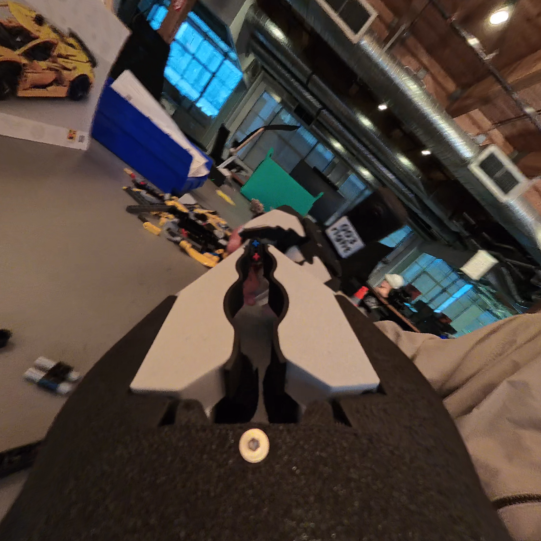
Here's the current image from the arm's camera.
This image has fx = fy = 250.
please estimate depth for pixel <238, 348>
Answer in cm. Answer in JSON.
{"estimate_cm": 7.6}

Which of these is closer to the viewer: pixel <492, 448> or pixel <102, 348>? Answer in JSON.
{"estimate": "pixel <102, 348>"}

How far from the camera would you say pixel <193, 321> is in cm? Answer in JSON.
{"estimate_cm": 8.2}

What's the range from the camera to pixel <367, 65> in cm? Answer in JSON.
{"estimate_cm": 312.4}

